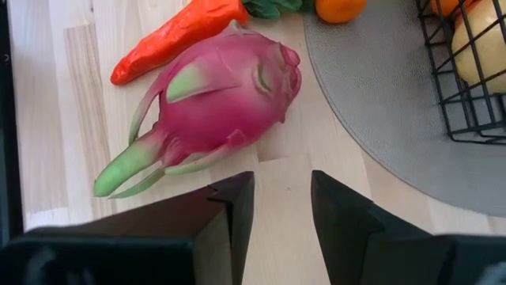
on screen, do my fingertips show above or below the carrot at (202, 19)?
below
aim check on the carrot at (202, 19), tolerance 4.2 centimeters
no
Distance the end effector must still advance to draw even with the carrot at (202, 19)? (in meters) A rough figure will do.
0.15 meters
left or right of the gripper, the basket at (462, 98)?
right
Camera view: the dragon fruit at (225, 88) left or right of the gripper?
left
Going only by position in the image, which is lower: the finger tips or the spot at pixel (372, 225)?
the spot at pixel (372, 225)
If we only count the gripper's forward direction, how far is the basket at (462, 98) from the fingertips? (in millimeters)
101 millimeters
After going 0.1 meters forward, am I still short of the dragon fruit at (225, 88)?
no
